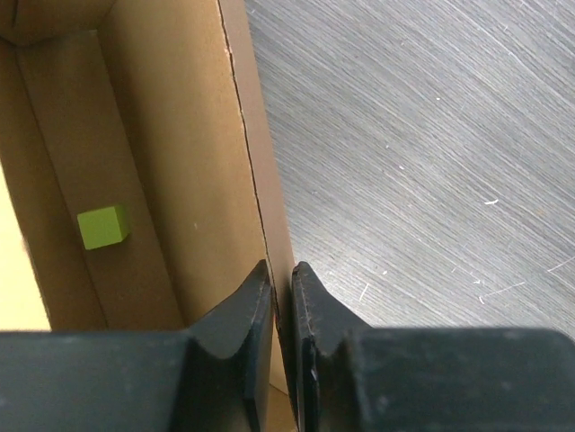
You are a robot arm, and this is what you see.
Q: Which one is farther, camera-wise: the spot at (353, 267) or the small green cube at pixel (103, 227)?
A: The spot at (353, 267) is farther.
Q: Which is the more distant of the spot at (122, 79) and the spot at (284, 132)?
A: The spot at (284, 132) is further away.
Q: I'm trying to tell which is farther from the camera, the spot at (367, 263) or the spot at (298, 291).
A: The spot at (367, 263) is further away.
